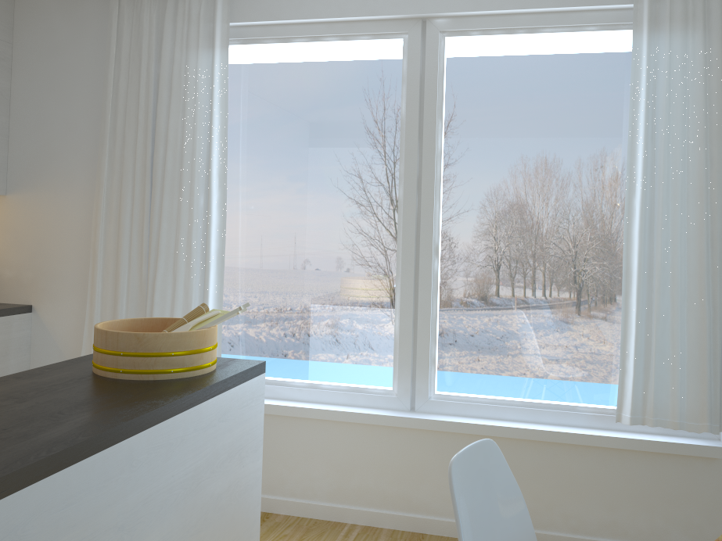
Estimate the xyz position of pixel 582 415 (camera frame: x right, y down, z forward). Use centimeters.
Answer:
(101, 66, 320)

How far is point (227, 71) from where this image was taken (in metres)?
3.48

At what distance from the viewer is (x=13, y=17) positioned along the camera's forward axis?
12.6 feet

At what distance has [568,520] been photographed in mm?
3182

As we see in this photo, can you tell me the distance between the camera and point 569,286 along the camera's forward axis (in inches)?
127

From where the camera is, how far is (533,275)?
326cm

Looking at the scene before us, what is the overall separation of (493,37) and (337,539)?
2457 millimetres

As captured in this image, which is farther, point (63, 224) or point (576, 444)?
point (63, 224)

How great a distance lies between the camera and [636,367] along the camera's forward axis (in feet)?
9.78

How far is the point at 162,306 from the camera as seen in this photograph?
11.6 ft

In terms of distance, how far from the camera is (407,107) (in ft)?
11.0

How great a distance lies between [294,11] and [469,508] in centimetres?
263

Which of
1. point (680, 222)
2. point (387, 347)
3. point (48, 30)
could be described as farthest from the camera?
point (48, 30)

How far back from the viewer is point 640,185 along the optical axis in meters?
2.97

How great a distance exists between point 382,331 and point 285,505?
98 cm

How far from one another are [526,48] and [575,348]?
56.3 inches

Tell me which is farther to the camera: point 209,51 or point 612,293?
point 209,51

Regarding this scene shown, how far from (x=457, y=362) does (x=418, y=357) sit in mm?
189

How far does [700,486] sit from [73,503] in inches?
103

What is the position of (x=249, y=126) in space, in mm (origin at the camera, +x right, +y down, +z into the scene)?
(-586, -756, 3592)

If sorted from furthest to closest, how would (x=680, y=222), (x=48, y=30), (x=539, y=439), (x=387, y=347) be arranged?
1. (x=48, y=30)
2. (x=387, y=347)
3. (x=539, y=439)
4. (x=680, y=222)

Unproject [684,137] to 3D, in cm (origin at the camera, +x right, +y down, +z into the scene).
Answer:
(138, -57, 290)
